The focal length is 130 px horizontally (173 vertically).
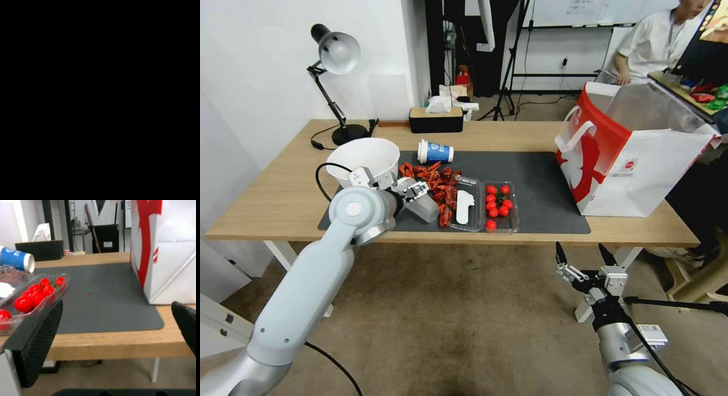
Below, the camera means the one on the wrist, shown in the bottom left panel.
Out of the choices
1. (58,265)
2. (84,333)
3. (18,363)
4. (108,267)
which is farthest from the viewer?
(58,265)

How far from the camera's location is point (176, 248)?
22.5 cm

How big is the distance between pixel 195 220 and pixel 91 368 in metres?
1.185

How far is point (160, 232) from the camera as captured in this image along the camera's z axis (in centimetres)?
22.0

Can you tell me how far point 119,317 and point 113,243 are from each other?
2.648 metres

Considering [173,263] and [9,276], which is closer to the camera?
[173,263]

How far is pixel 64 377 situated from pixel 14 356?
123.5 centimetres

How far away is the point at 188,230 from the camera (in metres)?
0.216

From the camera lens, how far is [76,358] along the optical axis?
0.672 feet

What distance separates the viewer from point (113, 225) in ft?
8.571

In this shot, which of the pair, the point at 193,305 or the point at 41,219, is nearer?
the point at 193,305

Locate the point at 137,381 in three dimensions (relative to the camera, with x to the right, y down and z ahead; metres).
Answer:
(0.331, 0.522, 1.083)

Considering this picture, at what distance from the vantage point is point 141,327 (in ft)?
0.696

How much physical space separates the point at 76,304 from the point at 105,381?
3.160 ft

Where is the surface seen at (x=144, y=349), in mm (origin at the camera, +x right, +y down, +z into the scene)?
(66, 55, 186)

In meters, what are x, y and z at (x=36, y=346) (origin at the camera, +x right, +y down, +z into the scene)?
(-0.037, 0.022, 0.081)

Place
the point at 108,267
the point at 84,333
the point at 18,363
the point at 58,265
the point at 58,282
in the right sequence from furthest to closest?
the point at 58,265 > the point at 108,267 > the point at 58,282 > the point at 84,333 > the point at 18,363

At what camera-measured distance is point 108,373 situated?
1164mm

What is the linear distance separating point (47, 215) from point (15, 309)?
73.8 cm

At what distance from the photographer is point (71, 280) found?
443 mm

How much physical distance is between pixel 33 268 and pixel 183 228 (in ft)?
1.774

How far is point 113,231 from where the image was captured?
2644mm

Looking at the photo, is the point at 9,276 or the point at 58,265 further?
the point at 58,265
